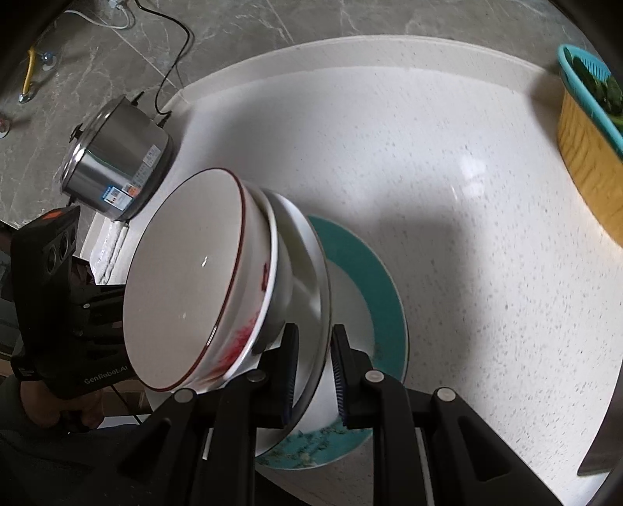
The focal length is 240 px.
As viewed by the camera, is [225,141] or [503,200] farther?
[225,141]

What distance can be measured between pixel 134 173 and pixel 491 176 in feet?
1.884

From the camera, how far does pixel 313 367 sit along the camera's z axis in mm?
99

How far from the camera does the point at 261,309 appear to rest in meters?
0.092

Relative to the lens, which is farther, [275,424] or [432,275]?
[432,275]

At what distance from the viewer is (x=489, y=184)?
0.568 feet

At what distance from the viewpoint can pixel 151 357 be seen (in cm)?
10.2

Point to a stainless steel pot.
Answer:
(117,164)

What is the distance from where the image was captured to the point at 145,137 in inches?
13.99

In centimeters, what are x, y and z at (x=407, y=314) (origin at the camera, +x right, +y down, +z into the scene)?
(7.4, 3.5, 17.4)

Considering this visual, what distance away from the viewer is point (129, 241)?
0.411 m

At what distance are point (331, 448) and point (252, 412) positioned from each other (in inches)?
4.36

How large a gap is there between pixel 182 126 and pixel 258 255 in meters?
0.633

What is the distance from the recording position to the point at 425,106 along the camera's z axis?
0.229m

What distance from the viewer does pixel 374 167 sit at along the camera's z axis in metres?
0.227

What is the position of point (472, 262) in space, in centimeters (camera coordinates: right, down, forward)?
(13.1, -0.6, 16.4)

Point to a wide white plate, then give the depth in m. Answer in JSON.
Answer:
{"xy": [308, 273], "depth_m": 0.114}

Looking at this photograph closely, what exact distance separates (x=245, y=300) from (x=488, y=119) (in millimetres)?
331

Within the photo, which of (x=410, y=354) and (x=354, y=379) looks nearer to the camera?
(x=354, y=379)

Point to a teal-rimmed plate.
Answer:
(374, 273)
